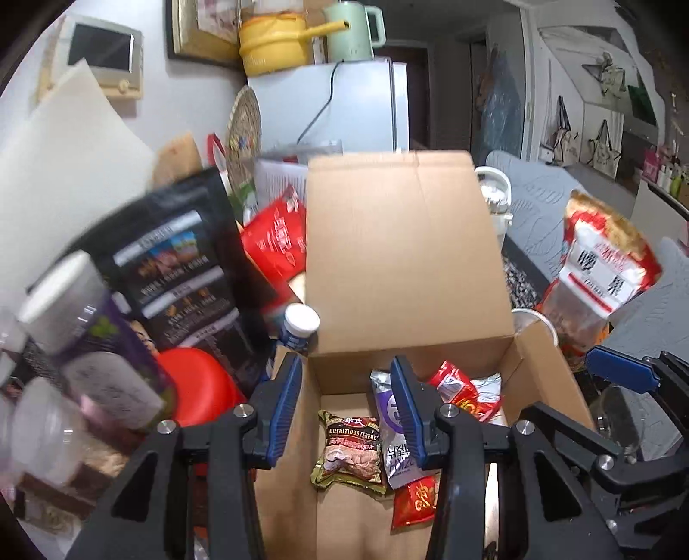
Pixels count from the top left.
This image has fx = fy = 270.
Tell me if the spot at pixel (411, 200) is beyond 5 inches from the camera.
yes
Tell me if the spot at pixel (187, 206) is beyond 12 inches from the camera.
no
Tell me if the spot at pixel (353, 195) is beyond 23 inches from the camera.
no
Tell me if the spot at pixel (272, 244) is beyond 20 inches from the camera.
no
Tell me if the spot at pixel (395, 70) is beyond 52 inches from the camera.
no
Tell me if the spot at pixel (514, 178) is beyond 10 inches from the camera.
yes
